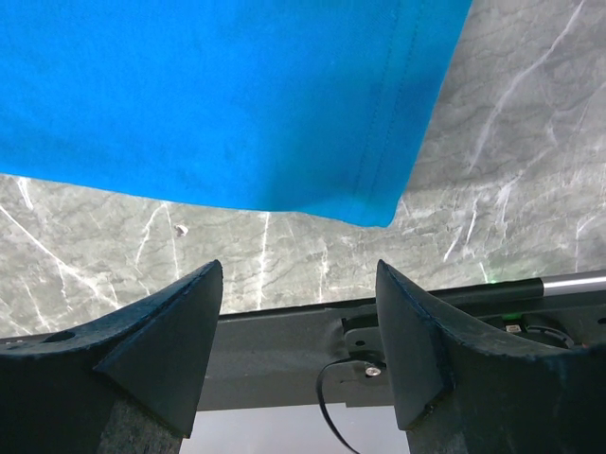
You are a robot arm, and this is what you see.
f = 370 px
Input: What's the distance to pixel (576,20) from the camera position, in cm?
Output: 13.0 centimetres
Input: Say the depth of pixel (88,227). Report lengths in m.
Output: 0.207 metres
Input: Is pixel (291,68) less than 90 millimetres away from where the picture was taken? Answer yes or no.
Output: no
